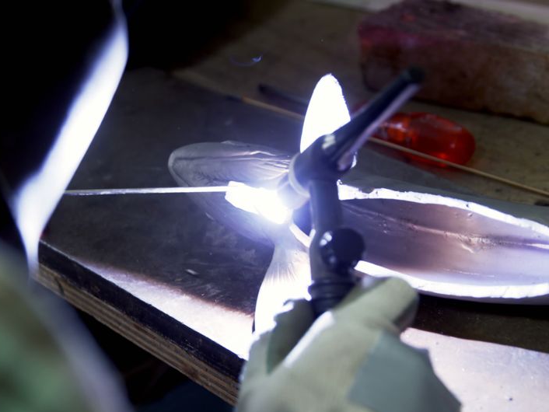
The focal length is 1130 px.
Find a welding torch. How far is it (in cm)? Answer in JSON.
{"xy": [325, 192], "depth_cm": 68.9}
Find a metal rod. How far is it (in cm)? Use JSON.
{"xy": [147, 191], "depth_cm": 92.2}
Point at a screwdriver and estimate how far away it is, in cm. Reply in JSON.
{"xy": [409, 130], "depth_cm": 98.4}
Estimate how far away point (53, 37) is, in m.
0.695
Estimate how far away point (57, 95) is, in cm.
71.2
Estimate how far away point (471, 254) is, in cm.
79.9
